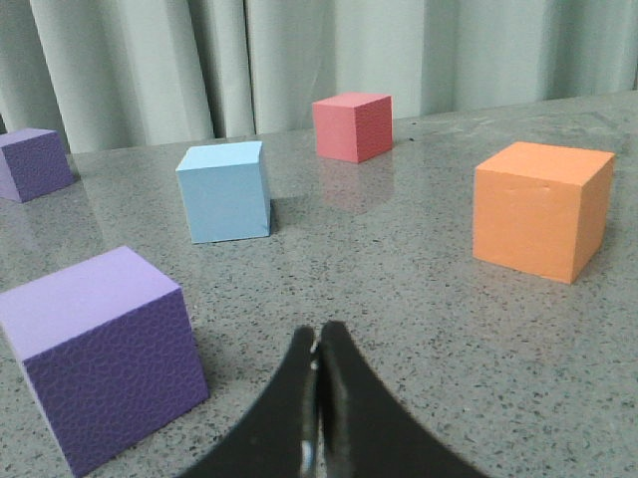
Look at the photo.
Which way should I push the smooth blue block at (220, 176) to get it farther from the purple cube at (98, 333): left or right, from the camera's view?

right

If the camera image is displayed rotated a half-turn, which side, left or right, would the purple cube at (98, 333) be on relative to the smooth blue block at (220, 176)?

right

